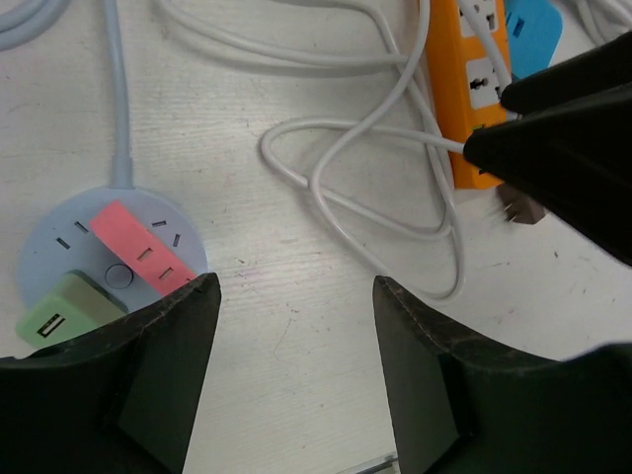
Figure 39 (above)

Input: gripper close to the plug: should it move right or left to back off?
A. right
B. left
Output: A
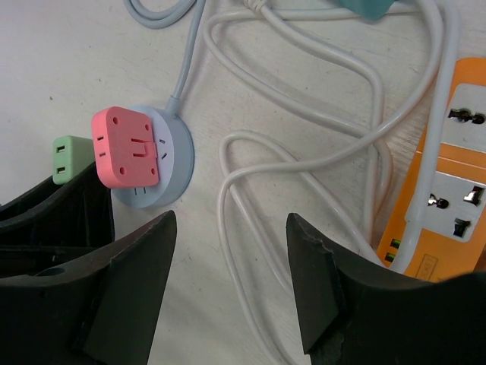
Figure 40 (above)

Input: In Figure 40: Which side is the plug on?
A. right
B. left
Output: B
